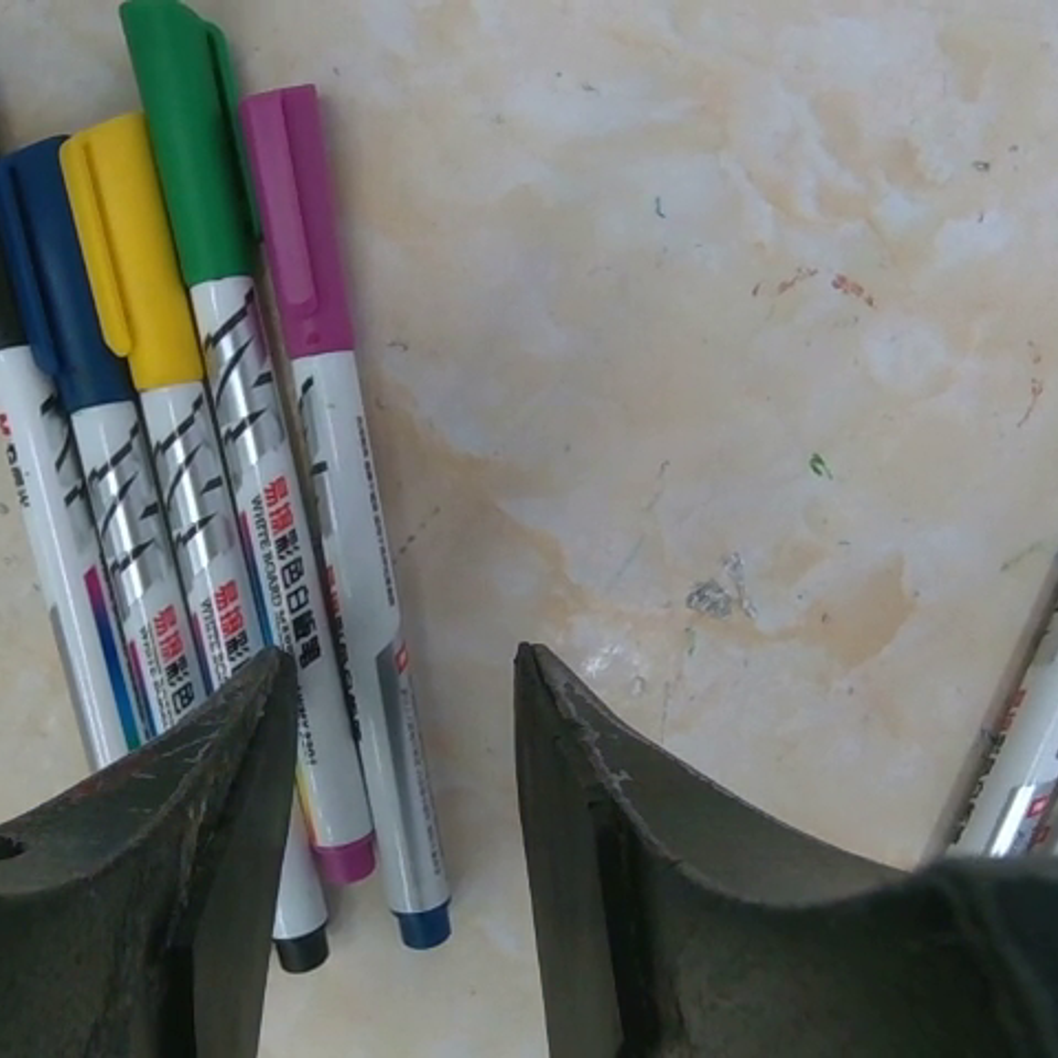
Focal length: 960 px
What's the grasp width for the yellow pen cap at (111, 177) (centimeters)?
1.3 cm
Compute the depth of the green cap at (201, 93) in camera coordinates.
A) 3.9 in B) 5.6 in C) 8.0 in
B
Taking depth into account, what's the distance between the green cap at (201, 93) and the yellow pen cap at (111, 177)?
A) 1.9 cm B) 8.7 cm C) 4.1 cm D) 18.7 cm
A
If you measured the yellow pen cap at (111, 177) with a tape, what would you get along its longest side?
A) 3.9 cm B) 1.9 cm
A
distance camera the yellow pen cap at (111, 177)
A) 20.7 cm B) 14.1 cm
B
